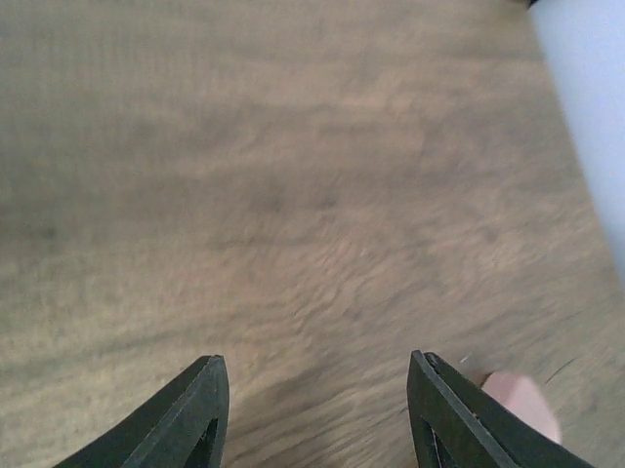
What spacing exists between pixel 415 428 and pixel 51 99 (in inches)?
8.97

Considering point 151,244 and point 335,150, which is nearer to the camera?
point 151,244

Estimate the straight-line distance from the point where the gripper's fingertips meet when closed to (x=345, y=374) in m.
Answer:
0.171

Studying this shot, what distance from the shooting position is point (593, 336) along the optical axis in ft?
1.437

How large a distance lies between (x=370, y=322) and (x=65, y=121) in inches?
8.80

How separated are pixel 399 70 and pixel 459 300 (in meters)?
0.218

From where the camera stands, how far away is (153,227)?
211mm

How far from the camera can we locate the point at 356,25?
13.32 inches

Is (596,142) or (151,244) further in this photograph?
(596,142)

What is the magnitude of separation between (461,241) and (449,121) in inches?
4.87

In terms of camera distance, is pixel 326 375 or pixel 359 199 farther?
pixel 359 199

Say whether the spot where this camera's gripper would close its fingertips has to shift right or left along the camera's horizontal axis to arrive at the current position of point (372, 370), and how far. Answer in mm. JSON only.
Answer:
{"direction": "right", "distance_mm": 39}

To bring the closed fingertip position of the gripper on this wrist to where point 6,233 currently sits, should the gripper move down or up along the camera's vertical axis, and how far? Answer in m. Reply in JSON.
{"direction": "up", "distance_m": 0.036}

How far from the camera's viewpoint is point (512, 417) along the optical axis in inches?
2.37

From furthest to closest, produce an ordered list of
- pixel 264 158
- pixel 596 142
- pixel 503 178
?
pixel 596 142
pixel 503 178
pixel 264 158

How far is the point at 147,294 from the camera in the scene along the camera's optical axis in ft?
0.663

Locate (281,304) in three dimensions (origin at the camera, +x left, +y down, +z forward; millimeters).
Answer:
(22, 43, 242)

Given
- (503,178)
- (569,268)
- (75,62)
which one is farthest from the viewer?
(569,268)

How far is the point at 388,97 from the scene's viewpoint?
1.112ft

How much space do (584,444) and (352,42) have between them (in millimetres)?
452

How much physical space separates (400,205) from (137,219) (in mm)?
201

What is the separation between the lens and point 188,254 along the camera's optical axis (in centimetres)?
21.8

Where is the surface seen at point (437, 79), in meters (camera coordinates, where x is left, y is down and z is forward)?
(-0.122, -0.160, 0.385)

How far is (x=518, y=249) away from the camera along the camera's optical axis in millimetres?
395

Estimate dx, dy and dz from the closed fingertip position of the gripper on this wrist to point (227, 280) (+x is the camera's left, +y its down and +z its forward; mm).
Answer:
(54, -9, 132)

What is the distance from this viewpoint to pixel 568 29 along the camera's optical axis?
21.46 inches

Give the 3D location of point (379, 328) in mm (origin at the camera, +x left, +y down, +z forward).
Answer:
(-46, 66, 278)
